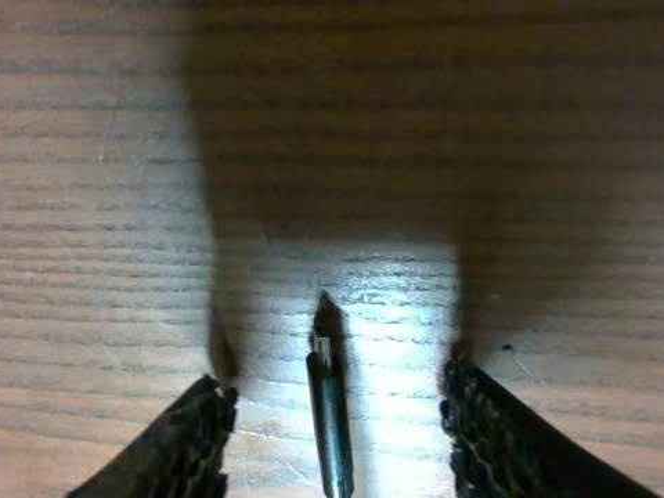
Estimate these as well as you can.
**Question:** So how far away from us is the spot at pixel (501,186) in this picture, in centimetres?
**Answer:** Around 7.2 centimetres.

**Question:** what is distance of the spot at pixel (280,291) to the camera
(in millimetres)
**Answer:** Roughly 85 millimetres.

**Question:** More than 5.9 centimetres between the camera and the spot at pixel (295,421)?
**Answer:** yes

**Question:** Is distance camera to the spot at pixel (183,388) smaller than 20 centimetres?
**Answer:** yes

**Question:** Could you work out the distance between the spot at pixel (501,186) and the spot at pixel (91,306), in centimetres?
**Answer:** About 8.2 centimetres, straight-line.

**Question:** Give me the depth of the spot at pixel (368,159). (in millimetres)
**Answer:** About 71 millimetres from the camera.

